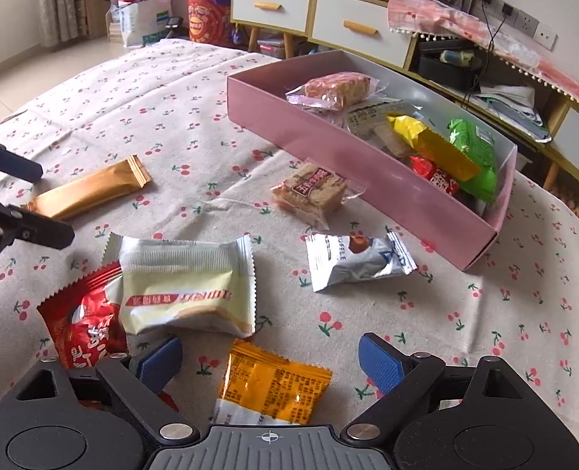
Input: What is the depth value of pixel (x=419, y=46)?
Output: 84.3 centimeters
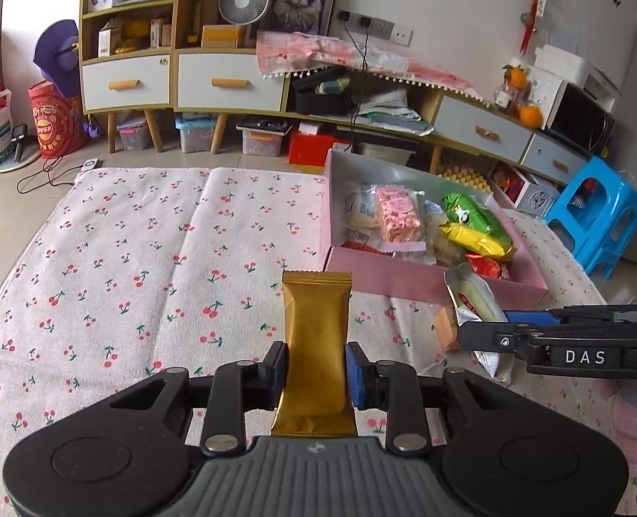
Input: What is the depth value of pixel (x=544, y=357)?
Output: 11.7 centimeters
